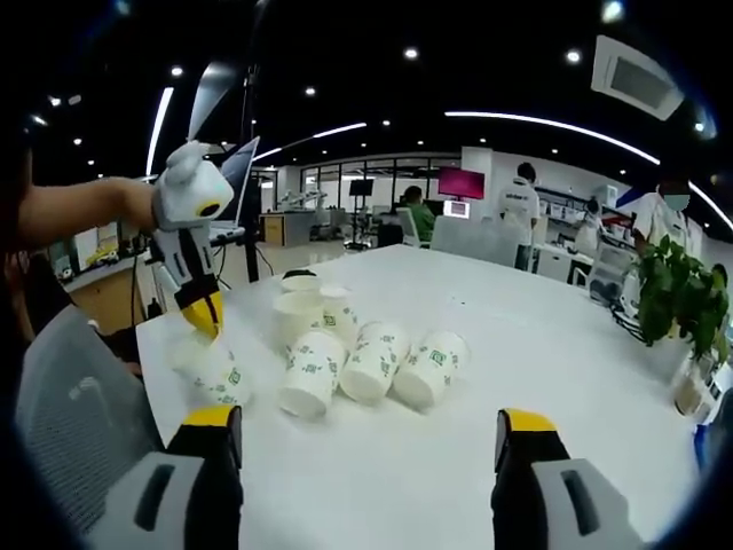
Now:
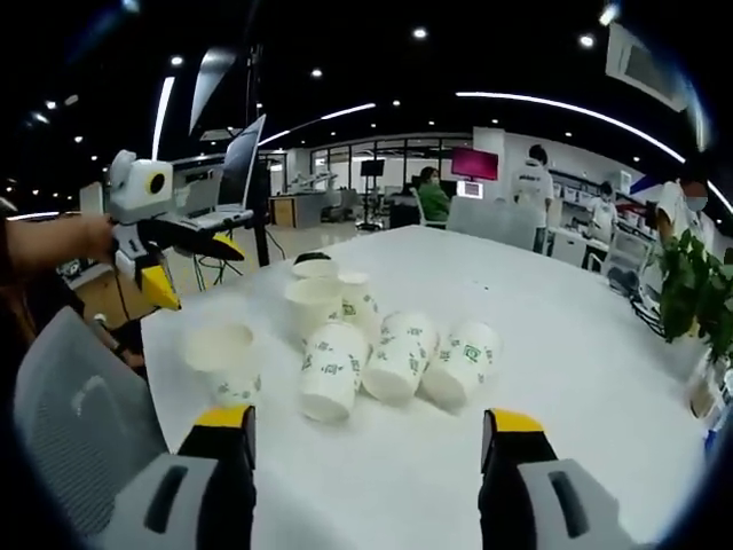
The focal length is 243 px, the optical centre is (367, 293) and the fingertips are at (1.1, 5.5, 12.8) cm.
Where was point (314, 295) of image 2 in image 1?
[299, 306]
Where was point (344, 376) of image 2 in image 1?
[323, 376]
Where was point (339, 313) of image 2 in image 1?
[320, 322]
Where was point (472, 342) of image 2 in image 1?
[439, 347]
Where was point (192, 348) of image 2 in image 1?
[183, 353]
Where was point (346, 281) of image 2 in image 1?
[327, 295]
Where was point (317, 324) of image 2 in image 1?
[301, 332]
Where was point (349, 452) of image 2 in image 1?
[325, 448]
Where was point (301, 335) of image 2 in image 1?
[286, 341]
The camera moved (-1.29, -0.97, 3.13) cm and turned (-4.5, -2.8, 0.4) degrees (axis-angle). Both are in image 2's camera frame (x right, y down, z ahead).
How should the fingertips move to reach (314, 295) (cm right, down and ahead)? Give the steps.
In image 1: (299, 306)
Lens distortion: small
Corrected for the turn = (299, 306) rotated by (4.5, 2.8, -0.4) degrees = (312, 287)
Disparity in y = 287 - 295 = -8 px, too small to triangulate
Estimated depth ~ 30.0 cm
Right of the camera = (x - centre x) * depth / focal length = (314 - 367) * 30.0 / 243 = -6.5 cm
Down from the camera = (y - centre y) * depth / focal length = (295 - 293) * 30.0 / 243 = 0.2 cm
Offset = (right, down, depth) - fingertips = (-6.5, 0.2, 30.0) - (1.1, 5.5, 12.8) = (-7.6, -5.3, 17.2) cm
Would closing now pinch that exact spot? no
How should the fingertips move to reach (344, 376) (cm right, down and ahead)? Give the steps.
In image 1: (323, 376)
Lens distortion: small
Corrected for the turn = (323, 376) rotated by (4.5, 2.8, -0.4) degrees = (337, 355)
Disparity in y = 355 - 376 = -21 px
Pixels from centre = 355 - 293 = 62 px
Depth = (focal length * move down - pixels from centre * move ahead) / disparity = (243 * (-0.97) - 62 * 3.13) / (-21) = (-235.71 - 194.06) / (-21) = -429.77 / (-21) = 20.5 cm
Right of the camera ~ -2.0 cm
Down from the camera ~ 7.3 cm
Offset = (right, down, depth) - fingertips = (-2.0, 7.3, 20.5) - (1.1, 5.5, 12.8) = (-3.1, 1.8, 7.7) cm
Would closing now pinch that exact spot? no
